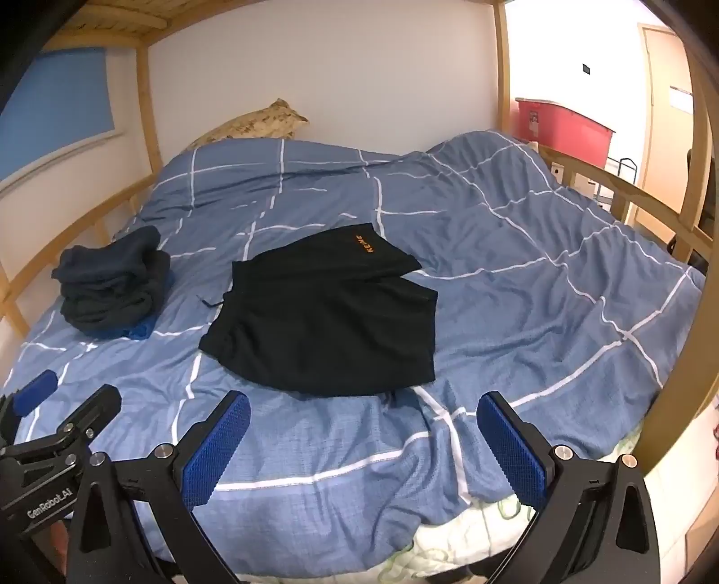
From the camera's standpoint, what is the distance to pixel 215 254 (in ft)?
1.841

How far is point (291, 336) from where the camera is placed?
0.369 meters

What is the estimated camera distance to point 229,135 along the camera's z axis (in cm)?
81.1

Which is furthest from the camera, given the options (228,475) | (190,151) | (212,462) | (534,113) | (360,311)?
(534,113)

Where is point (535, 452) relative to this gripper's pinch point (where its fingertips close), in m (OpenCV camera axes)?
(0.049, 0.005, -0.067)

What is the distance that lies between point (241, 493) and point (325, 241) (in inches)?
19.07

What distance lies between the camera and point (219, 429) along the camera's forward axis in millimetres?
78

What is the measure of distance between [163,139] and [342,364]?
1.614m

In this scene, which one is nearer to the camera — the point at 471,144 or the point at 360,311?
the point at 360,311

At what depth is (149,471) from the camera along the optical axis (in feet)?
0.162

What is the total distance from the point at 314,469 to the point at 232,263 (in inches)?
17.50

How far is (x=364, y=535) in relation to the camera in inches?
7.03

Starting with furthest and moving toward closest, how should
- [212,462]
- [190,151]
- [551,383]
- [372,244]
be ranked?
[190,151]
[372,244]
[551,383]
[212,462]

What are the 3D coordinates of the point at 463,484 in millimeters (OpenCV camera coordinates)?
(84, 146, 187)

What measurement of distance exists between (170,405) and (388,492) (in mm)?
272

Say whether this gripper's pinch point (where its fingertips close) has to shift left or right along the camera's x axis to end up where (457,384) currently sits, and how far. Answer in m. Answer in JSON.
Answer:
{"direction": "right", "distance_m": 0.096}

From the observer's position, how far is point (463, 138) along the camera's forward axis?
1.028 metres

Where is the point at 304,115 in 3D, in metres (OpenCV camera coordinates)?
(-0.276, -0.923, 1.068)

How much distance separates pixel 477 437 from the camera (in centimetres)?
21.1

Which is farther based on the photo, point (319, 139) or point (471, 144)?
point (319, 139)

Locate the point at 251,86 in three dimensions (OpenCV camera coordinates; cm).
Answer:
(-53.5, -107.5, 93.4)

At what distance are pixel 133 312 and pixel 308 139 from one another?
1.147 m

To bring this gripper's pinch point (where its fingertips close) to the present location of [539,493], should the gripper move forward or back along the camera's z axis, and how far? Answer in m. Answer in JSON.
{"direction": "back", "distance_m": 0.077}

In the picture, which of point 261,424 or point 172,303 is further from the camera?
point 172,303

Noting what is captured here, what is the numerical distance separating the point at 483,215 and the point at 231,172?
83.3 centimetres

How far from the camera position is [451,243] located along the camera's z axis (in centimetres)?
54.8

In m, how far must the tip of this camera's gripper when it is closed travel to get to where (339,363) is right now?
0.199
